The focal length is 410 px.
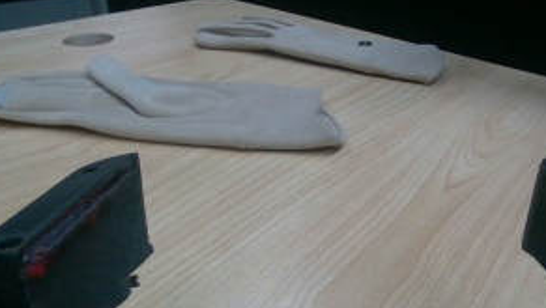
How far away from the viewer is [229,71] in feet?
1.203

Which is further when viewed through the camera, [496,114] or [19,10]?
[19,10]

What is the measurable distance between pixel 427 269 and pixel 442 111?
17.0 centimetres

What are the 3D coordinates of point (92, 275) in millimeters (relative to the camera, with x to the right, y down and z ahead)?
(-31, 21, 72)

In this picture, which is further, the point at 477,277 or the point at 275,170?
the point at 275,170

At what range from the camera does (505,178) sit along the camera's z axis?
230 mm

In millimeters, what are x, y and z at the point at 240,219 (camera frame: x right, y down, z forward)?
(-16, 32, 199)

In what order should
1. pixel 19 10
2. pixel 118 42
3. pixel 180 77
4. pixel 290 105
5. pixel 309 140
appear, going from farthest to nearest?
pixel 19 10 > pixel 118 42 > pixel 180 77 > pixel 290 105 > pixel 309 140

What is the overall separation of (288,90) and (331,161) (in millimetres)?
91

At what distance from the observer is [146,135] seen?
261 mm

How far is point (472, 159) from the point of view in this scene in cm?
24.7

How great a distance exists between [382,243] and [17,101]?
24.8 cm

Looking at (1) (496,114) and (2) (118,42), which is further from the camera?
(2) (118,42)

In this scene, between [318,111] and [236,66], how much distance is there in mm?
123

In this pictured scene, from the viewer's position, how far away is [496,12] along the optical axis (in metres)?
0.444

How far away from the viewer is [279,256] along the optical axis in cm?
17.8

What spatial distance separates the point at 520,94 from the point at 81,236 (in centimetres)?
36.6

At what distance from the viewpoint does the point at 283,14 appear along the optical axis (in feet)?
1.839

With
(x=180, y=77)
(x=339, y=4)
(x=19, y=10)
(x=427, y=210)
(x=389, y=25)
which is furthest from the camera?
(x=19, y=10)

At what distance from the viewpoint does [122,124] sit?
0.268 metres

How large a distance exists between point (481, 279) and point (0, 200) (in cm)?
23.0

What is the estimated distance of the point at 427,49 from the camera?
0.396 m

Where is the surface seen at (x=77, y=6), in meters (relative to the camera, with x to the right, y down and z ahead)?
(-0.639, -0.485, 1.372)
